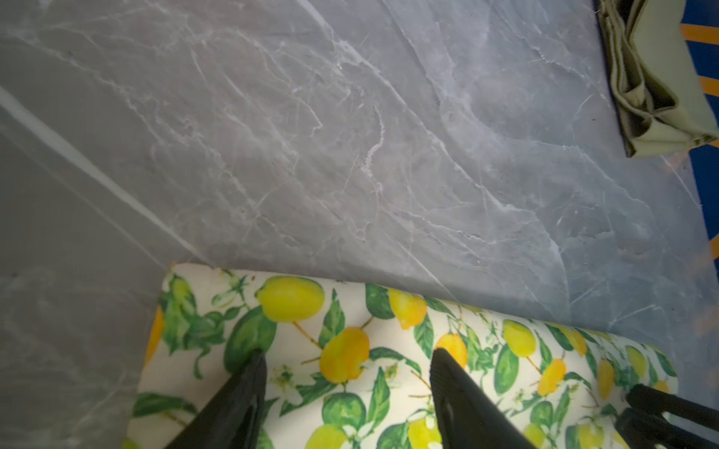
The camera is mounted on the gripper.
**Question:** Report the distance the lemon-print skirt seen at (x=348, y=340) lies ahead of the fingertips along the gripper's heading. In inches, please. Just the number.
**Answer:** 0.5

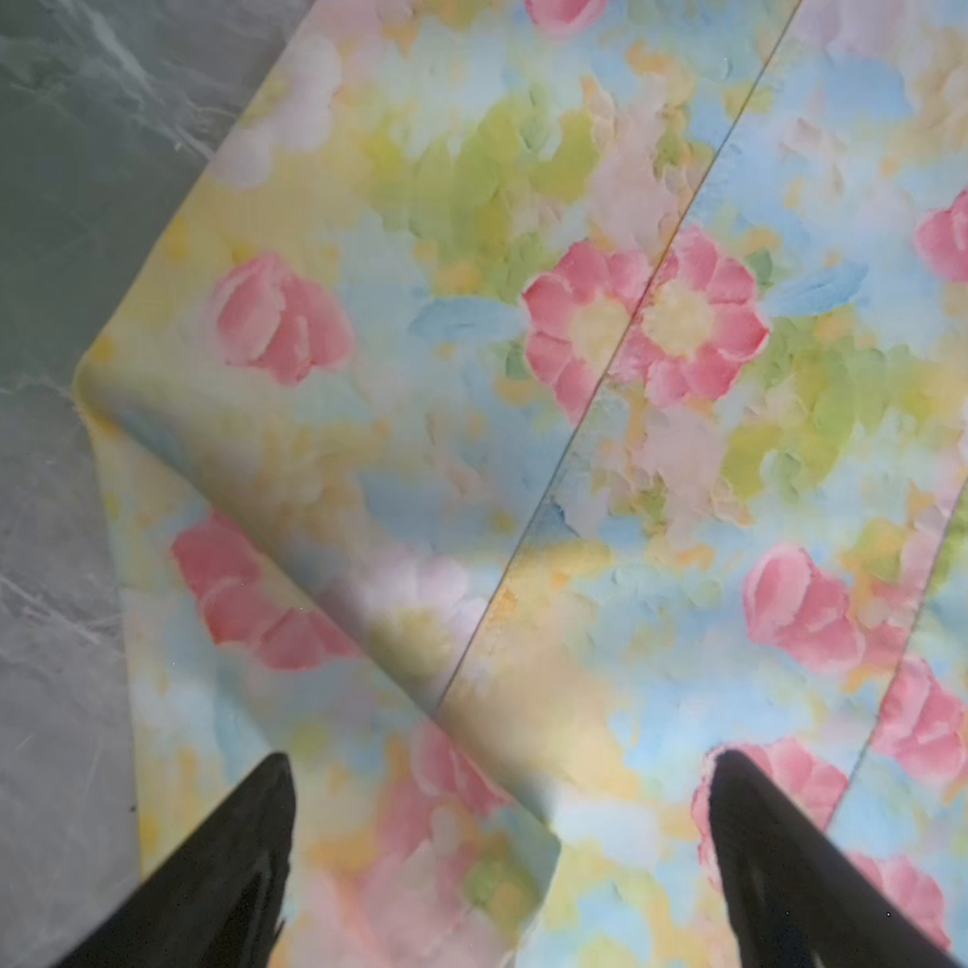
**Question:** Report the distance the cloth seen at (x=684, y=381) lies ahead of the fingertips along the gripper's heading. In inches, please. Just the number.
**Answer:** 3.5

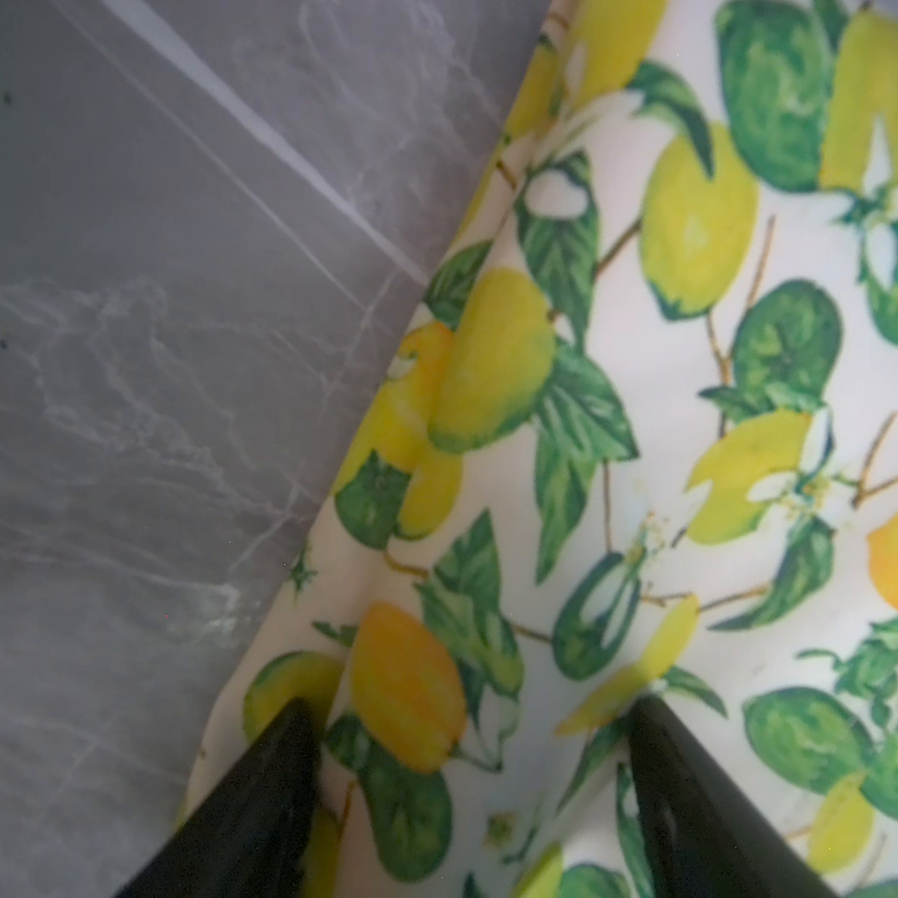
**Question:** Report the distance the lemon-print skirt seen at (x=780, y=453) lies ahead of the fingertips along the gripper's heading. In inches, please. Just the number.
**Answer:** 0.2

